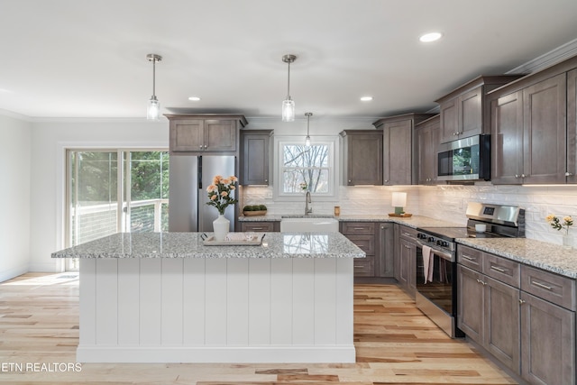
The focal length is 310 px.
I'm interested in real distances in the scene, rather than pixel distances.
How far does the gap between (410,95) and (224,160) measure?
99.0 inches

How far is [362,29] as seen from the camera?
7.16ft

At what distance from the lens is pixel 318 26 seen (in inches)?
84.4

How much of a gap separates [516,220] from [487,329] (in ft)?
3.42

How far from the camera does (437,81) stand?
3246 mm

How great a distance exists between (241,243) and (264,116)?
9.89ft

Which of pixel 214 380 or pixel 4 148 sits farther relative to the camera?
pixel 4 148

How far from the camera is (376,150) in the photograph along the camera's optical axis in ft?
15.5

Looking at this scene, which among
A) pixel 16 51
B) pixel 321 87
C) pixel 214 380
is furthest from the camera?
pixel 321 87

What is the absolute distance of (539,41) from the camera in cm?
236

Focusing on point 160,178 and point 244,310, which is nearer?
point 244,310

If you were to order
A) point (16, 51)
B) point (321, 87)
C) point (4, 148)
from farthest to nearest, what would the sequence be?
point (4, 148), point (321, 87), point (16, 51)

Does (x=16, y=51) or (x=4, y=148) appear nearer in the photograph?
(x=16, y=51)

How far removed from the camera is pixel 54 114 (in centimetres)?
469

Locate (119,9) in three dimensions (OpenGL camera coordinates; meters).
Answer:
(-1.06, 1.15, -1.95)

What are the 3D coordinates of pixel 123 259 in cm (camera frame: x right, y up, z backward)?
(-125, -51, -234)

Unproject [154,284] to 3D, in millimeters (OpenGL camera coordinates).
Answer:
(-1018, -699, -2354)

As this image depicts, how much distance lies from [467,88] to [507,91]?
0.43 m

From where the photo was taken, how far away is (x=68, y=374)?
2230 mm

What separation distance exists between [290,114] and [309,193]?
2750 millimetres

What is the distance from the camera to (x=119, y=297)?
2.34m

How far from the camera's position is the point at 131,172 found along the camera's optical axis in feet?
16.4

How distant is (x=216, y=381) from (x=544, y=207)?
293 centimetres
